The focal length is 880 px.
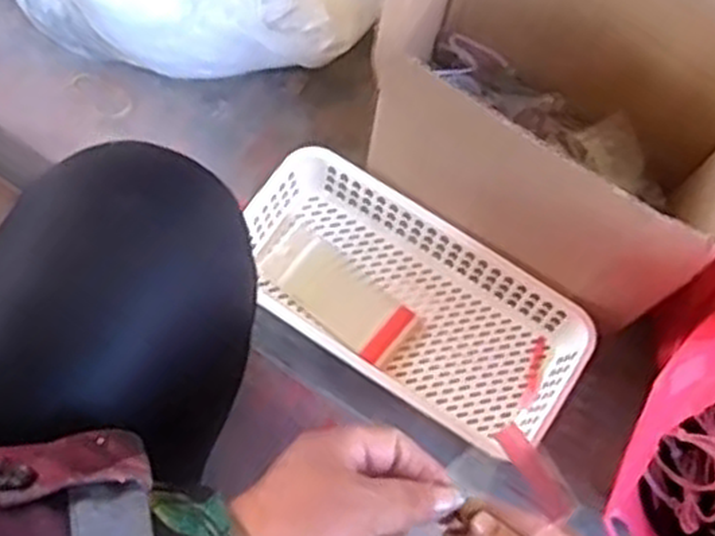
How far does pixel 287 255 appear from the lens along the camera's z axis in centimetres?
68.4

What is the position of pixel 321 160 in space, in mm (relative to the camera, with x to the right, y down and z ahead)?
(-28, -82, 678)

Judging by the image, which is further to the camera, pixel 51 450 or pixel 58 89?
pixel 58 89

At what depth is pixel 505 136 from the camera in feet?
1.790

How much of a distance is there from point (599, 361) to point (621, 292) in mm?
98

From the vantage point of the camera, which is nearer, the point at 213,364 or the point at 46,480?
the point at 46,480

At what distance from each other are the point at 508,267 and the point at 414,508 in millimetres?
304

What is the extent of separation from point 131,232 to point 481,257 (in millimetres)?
324

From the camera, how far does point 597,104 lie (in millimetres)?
672

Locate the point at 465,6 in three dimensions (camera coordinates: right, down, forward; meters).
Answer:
(0.080, -0.195, 0.657)

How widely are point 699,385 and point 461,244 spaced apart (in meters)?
0.247

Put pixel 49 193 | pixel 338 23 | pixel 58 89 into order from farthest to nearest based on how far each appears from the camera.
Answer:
pixel 58 89 > pixel 338 23 > pixel 49 193

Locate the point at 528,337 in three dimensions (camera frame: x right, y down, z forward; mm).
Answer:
(131, 53, 676)

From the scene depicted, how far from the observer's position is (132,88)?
0.739 meters

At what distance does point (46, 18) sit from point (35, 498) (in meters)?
0.494

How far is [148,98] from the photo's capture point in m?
0.737

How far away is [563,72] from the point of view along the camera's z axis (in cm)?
66.7

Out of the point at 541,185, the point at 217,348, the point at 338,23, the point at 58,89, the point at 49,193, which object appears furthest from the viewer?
the point at 58,89

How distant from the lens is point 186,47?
2.190ft

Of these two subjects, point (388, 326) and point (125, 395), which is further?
point (388, 326)

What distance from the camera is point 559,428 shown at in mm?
681

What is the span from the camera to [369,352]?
2.183 feet

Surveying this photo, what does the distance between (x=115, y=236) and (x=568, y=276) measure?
1.108 feet
